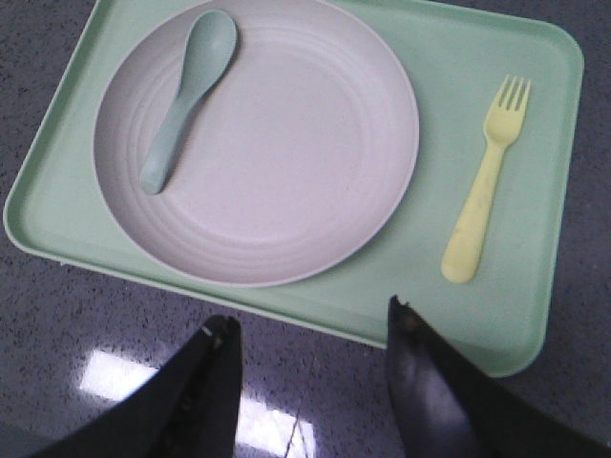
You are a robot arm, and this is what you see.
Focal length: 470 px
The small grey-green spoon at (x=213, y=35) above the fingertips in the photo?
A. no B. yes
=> B
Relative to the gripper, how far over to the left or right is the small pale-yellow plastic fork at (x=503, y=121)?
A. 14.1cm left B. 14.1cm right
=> B
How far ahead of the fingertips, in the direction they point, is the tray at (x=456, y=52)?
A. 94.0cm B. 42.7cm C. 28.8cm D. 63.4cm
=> C
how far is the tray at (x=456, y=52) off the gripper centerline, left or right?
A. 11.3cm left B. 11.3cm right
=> B
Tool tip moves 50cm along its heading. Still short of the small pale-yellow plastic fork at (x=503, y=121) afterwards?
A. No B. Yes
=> A
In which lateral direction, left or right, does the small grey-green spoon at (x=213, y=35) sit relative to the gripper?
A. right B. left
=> B
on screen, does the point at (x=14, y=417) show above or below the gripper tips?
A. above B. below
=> B
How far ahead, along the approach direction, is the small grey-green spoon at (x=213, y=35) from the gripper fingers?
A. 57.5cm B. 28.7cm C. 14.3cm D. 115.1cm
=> B
